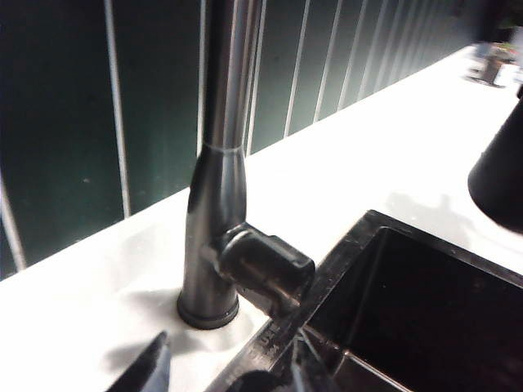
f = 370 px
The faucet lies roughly 5.2in from the fingertips.
